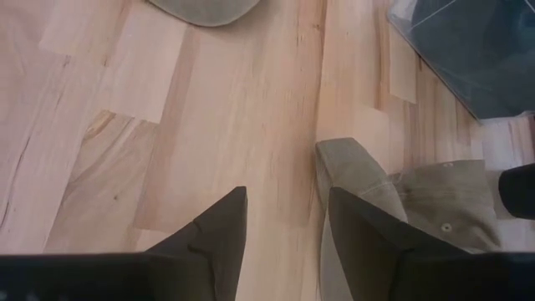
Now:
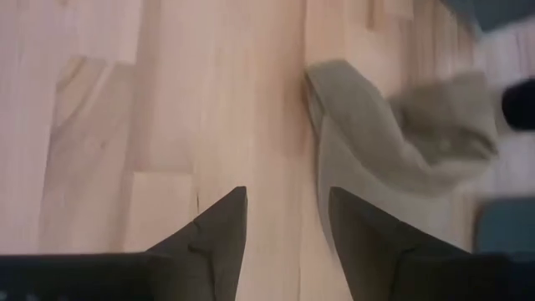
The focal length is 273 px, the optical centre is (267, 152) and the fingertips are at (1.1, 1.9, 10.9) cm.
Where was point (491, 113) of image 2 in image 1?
[490, 198]
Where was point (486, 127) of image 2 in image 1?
[485, 213]
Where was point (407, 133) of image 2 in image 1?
[409, 210]
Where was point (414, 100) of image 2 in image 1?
[416, 178]
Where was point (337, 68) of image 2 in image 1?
[344, 142]
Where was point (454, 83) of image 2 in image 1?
[454, 166]
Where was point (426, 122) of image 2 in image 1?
[428, 202]
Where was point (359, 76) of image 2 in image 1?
[364, 151]
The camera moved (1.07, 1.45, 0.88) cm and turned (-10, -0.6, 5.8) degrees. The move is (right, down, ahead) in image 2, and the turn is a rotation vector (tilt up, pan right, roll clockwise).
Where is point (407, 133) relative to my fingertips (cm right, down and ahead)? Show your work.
Same point in image 1: (409, 210)
Lens distortion: small, but there's too little parallax to triangulate reliably
Depth by eye ≈ 24.5 cm
Right of the camera = (x − centre x) × depth / focal length = (407 − 267) × 24.5 / 273 = 12.6 cm
Down from the camera = (y − centre y) × depth / focal length = (133 − 152) × 24.5 / 273 = -1.7 cm
Offset = (right, down, depth) − fingertips = (12.6, -1.7, 24.5) − (1.1, 1.9, 10.9) = (11.5, -3.6, 13.6) cm
Between the fingers? no
